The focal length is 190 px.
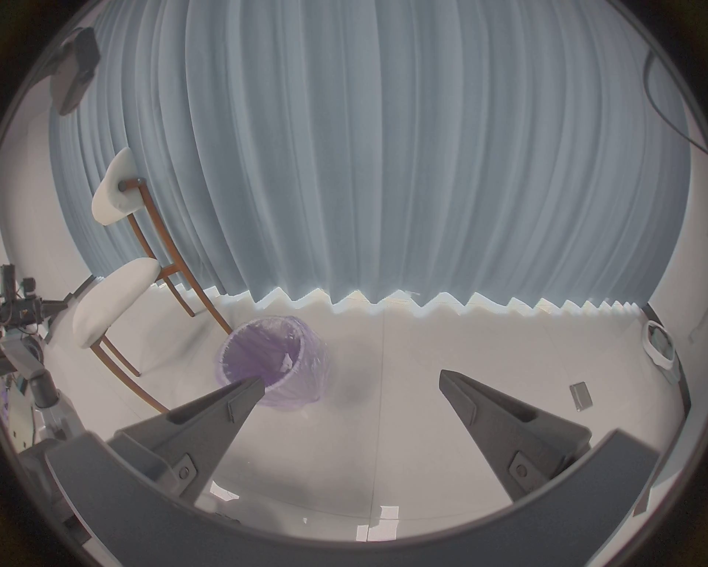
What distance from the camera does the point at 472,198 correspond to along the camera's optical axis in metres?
0.501

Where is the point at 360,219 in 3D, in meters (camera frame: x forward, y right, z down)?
(0.642, 0.025, -0.225)

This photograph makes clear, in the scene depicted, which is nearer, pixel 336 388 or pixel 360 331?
pixel 336 388

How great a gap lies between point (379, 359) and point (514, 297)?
74.4 centimetres

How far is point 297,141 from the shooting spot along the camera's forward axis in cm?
50.6

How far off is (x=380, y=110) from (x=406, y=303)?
2.426ft

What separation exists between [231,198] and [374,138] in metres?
0.547

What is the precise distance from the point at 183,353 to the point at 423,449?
40.39 inches

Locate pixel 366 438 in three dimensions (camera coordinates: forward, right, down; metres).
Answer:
(0.449, 0.037, 0.433)

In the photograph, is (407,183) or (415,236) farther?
(415,236)

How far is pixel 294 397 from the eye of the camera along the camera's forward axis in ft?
1.359

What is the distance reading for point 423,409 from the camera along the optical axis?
49.7 centimetres

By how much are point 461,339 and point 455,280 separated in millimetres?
241

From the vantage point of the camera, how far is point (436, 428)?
44.4 cm

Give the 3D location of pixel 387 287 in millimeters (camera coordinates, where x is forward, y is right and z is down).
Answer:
(797, 144, 12)

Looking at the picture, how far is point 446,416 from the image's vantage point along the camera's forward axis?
1.528 feet

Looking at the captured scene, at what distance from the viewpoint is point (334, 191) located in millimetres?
566

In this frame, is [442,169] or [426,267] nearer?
[442,169]

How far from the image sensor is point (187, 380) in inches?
23.39

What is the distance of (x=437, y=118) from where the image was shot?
389 mm

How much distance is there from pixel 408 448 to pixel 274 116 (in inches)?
41.29

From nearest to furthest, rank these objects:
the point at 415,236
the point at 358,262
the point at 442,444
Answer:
the point at 442,444 < the point at 415,236 < the point at 358,262

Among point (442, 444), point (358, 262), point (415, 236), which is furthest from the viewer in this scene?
point (358, 262)
